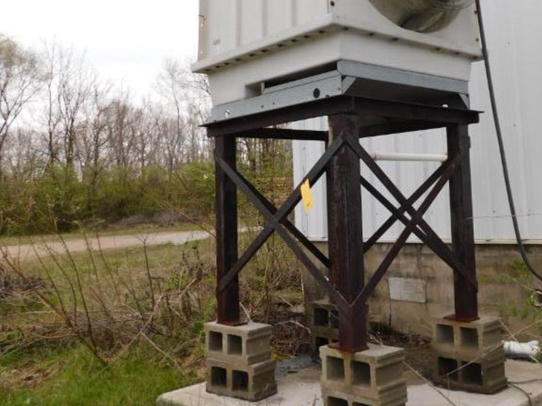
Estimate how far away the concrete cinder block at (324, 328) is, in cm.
417.2
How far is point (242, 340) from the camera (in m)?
3.354
